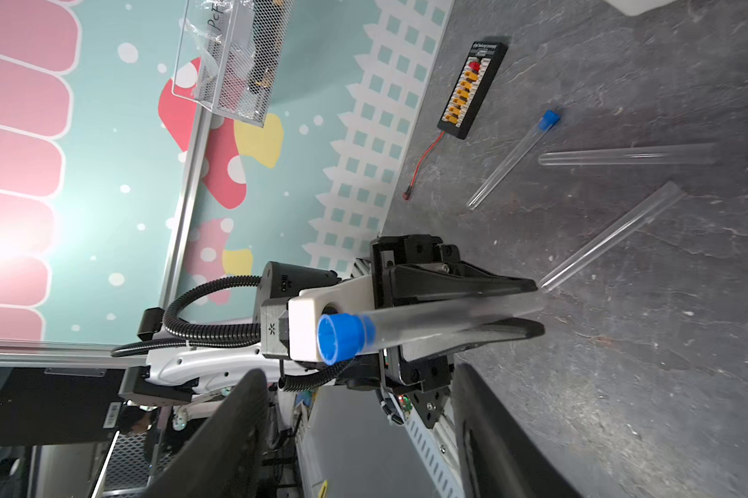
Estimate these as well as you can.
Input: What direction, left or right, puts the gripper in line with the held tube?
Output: Right.
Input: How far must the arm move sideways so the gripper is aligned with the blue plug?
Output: Right: 0.233 m.
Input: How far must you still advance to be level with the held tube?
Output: Approximately 0.053 m.
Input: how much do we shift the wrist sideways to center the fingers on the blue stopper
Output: Left: 0.007 m.
